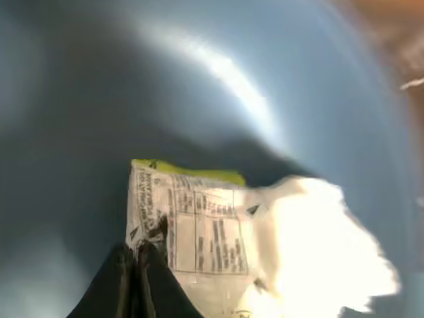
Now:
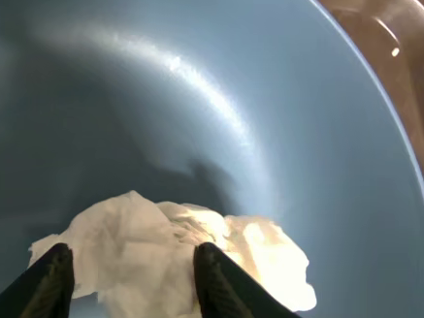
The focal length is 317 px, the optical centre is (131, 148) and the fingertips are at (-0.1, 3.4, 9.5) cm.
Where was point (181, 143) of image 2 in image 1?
[208, 119]
